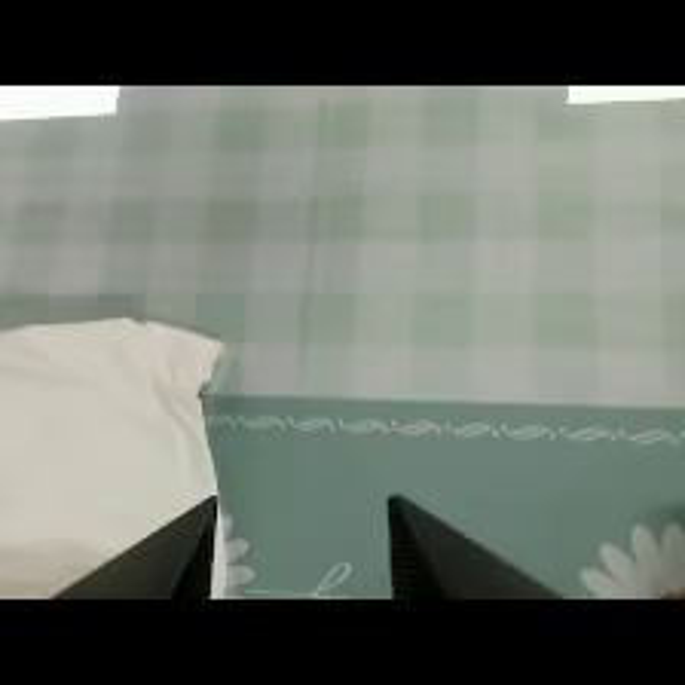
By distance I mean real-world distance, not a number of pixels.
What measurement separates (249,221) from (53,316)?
175 mm

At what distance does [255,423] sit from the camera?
19.82 inches

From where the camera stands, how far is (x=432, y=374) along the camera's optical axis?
0.489 meters

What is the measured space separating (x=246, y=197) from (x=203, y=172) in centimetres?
4.5

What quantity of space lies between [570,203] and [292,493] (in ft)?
0.932

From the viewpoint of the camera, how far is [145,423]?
0.494 m

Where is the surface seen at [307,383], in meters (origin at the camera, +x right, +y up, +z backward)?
(0.007, -0.002, -0.506)

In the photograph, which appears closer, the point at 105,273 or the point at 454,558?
the point at 454,558

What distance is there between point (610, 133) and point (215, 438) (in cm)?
35.6

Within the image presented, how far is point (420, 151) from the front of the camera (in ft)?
1.750

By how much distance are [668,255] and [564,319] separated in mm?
80

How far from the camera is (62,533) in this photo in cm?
47.8

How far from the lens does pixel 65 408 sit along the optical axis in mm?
504

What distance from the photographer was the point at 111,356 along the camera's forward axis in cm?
51.4

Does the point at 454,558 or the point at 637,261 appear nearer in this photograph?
the point at 454,558

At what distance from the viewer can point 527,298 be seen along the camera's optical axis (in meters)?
0.488

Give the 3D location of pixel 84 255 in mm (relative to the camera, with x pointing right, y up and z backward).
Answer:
(-174, 102, -571)

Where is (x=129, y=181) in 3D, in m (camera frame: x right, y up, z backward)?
(-0.138, 0.164, -0.579)

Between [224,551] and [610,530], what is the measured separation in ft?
0.818

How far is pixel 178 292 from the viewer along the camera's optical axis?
1.790 ft

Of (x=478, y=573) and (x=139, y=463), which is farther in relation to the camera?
(x=139, y=463)
